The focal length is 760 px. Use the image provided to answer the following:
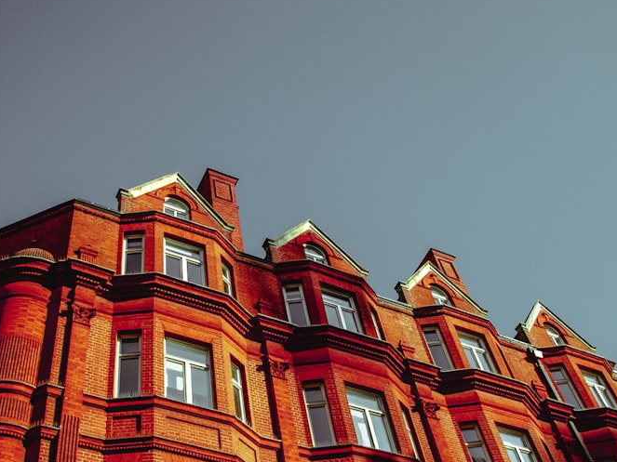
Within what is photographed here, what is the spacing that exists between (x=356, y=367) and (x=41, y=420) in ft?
30.9

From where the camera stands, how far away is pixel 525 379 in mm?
28349

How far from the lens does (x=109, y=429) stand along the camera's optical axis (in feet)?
53.8

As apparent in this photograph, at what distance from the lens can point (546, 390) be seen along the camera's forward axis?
92.3 ft

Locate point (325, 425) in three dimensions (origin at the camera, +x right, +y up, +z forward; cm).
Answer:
(44, -519, 2022)

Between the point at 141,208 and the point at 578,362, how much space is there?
1873 centimetres

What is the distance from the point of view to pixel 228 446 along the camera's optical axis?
1715 centimetres

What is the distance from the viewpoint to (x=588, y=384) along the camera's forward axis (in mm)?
30684

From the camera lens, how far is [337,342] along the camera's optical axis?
2216 centimetres

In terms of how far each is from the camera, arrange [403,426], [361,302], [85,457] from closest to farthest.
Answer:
[85,457], [403,426], [361,302]

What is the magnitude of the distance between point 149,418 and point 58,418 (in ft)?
6.36

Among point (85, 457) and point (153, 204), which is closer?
point (85, 457)

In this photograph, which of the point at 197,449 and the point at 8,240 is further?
the point at 8,240

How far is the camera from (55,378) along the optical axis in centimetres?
1673

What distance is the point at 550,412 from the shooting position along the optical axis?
26.4 m

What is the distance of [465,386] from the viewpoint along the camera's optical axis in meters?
24.6

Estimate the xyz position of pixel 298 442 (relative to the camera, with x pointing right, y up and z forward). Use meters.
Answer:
(-0.26, -5.36, 19.19)

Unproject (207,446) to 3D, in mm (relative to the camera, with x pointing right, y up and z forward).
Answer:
(-2257, -4803, 16783)

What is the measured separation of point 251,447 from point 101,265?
6473 mm

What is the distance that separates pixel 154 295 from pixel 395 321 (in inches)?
399

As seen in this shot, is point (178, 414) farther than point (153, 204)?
No

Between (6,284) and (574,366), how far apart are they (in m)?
22.0

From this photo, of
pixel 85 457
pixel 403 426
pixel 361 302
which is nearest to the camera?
pixel 85 457
